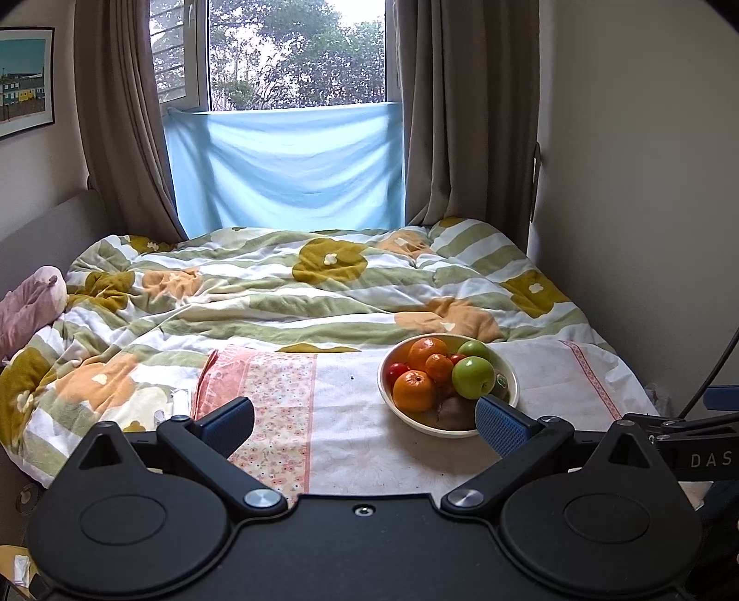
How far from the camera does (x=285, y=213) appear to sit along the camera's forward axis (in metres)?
1.604

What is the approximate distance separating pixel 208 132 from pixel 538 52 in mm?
1573

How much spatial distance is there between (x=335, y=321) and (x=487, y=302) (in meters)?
0.441

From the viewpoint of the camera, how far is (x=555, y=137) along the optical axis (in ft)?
3.762

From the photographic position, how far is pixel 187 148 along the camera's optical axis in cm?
137.4

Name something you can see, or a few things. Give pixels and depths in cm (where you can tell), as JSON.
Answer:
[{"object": "cloth", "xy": [351, 416], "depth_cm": 44.9}, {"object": "bowl", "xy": [511, 379], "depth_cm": 45.9}, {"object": "pink soft toy", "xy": [28, 309]}, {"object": "striped quilt", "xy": [277, 296], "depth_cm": 100.4}]

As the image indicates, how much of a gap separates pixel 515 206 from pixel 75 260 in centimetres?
193.8

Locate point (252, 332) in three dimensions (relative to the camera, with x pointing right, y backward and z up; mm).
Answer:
(-308, -916, -32)

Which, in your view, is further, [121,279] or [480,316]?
[121,279]

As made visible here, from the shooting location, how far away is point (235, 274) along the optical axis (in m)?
1.125

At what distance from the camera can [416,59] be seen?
106.5cm

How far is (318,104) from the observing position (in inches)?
53.76

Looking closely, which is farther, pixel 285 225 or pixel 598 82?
pixel 285 225

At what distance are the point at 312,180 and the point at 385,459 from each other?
1451mm

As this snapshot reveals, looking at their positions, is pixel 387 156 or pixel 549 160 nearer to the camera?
pixel 549 160

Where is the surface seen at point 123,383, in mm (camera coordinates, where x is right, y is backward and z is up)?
(-620, -717, -162)

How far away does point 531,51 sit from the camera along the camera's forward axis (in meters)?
1.030

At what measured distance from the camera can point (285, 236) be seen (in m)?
1.273
